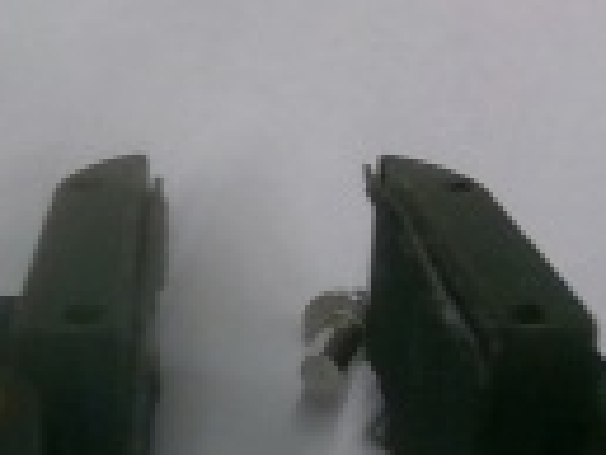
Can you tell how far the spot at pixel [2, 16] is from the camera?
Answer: 129 mm
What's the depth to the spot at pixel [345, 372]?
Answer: 119 mm
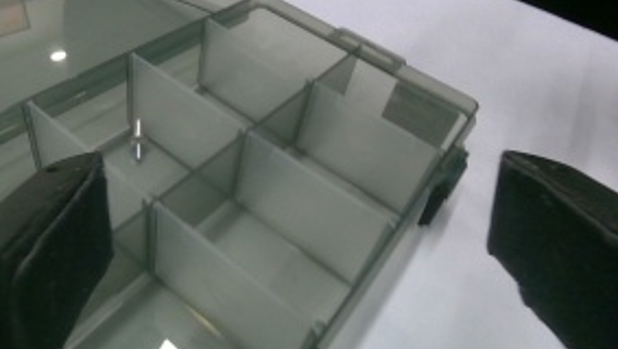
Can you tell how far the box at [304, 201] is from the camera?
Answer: 180 mm
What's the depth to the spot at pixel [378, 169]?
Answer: 215 mm
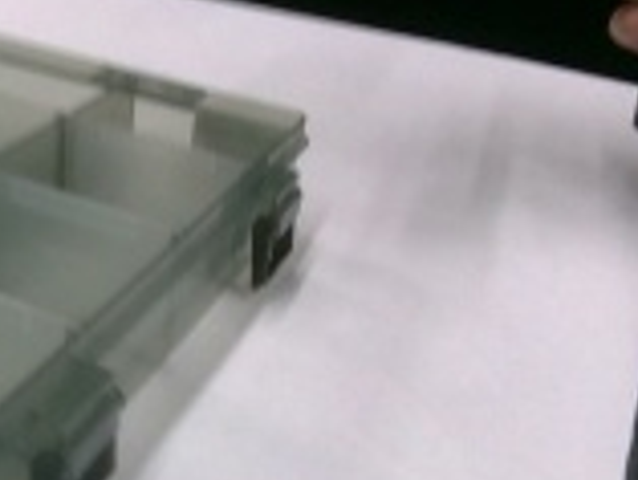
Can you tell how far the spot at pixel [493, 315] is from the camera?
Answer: 293 mm
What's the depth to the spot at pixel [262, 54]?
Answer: 481 mm
